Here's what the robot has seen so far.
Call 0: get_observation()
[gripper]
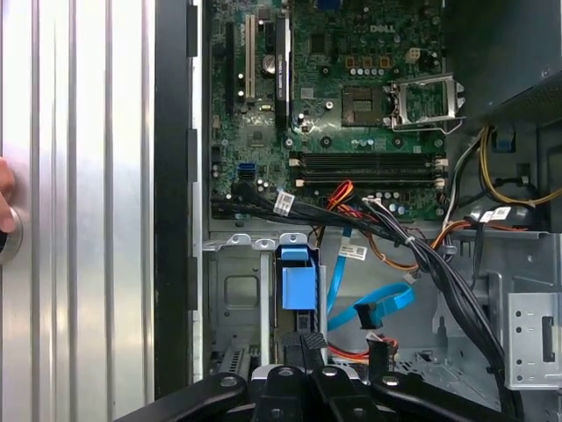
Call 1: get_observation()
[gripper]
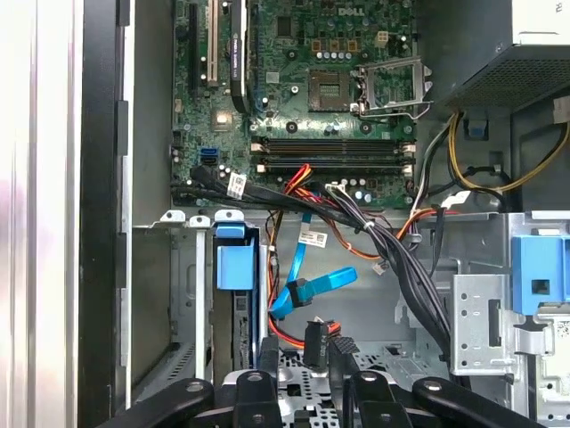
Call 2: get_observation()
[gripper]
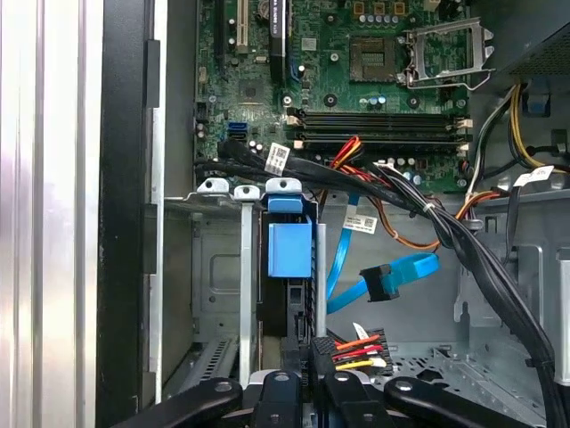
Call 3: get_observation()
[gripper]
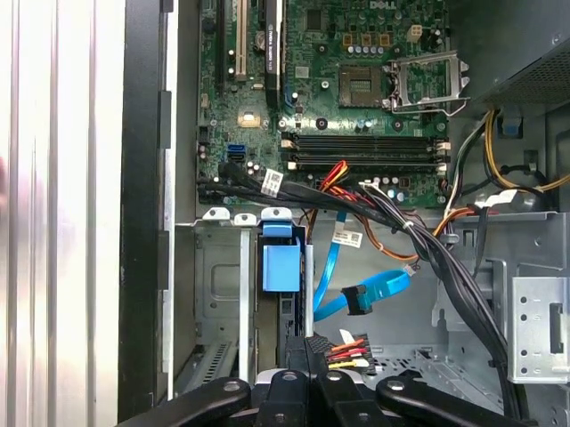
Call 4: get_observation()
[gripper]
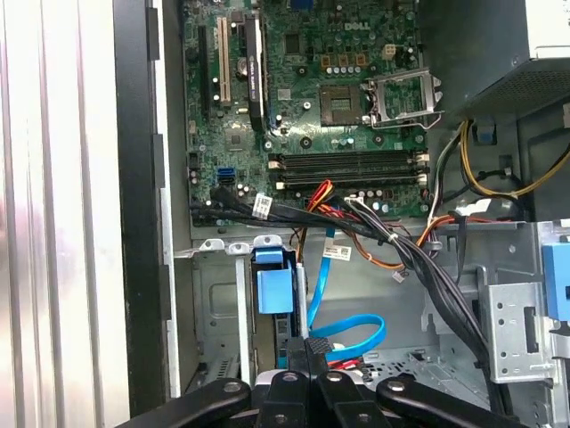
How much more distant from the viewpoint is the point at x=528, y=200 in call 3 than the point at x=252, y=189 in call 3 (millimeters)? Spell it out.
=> sixty-one millimetres
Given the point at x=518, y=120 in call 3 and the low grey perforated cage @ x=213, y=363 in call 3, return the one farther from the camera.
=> the point at x=518, y=120 in call 3
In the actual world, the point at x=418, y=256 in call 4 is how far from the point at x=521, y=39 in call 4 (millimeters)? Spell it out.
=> one hundred seventy millimetres
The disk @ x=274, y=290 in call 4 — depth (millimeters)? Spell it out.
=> two hundred sixteen millimetres
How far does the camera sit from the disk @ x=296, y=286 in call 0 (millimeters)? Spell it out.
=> two hundred nineteen millimetres
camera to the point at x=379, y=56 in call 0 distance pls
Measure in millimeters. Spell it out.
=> three hundred sixty-five millimetres
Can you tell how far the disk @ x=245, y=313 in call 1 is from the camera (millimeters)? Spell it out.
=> two hundred seventeen millimetres
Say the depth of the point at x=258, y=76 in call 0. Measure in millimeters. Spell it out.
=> three hundred fifty-eight millimetres
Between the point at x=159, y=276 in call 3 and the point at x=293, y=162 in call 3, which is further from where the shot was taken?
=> the point at x=293, y=162 in call 3
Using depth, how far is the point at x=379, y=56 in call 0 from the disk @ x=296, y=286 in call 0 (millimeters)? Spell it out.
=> two hundred seventy-four millimetres
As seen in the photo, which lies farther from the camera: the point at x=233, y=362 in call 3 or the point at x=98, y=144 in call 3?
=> the point at x=98, y=144 in call 3
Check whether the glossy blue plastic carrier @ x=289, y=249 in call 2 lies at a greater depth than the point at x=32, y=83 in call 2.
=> no
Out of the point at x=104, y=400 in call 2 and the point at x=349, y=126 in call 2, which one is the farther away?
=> the point at x=349, y=126 in call 2
